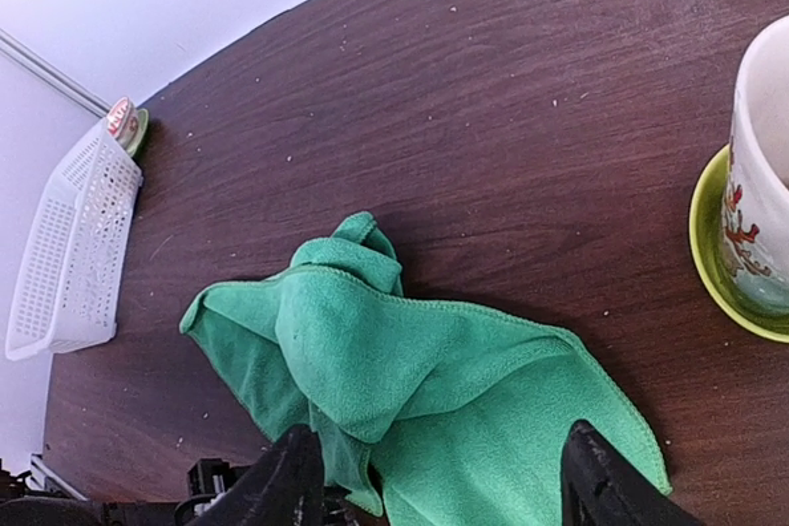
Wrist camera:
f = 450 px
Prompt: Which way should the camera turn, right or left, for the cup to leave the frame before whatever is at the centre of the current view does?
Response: left

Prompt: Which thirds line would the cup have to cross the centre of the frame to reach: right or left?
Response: left

